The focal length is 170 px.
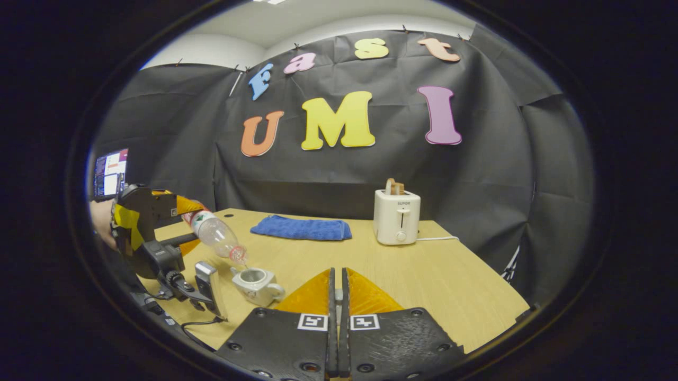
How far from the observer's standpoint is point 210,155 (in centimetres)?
111.1

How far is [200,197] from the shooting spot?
1.096 meters

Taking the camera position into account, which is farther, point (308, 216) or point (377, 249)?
point (308, 216)

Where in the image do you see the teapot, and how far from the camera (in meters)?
(256, 284), 0.208 meters

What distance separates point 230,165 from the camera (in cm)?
107.4

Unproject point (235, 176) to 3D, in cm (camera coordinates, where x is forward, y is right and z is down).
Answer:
(106.6, -71.1, -24.6)

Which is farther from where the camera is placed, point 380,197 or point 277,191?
point 277,191

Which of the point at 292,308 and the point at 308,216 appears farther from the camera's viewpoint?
the point at 308,216

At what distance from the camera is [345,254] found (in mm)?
458

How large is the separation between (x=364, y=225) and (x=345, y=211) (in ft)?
0.492

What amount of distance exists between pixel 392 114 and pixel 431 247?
2.061ft

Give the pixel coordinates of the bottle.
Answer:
(216,235)

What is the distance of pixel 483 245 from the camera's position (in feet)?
1.937

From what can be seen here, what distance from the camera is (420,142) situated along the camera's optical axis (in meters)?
0.614

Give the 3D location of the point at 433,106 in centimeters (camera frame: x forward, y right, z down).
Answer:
(53.3, 40.4, -48.2)

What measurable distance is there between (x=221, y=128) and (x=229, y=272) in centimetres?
143.9

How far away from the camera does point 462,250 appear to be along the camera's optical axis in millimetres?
415

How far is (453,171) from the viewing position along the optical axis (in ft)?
1.969

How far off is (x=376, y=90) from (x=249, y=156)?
884 mm
